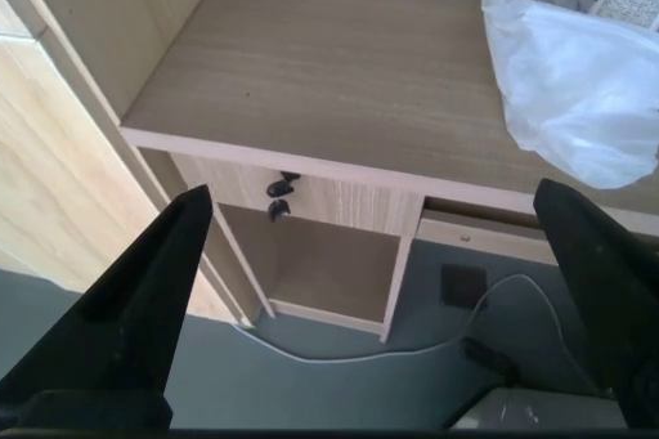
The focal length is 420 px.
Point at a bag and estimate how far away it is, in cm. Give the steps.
Pixel: (599, 79)
Edge pixels: (591, 186), (613, 21)
Apparent size = sqrt((613 - 591)^2 + (186 - 21)^2) = 166 px
Real size ≈ 13.0 cm
Distance = focal length * real size / apparent size = 420 * 13.0 / 166 = 32.9 cm
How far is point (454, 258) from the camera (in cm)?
112.9
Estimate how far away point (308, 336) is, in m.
1.038
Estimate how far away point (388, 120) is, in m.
0.430
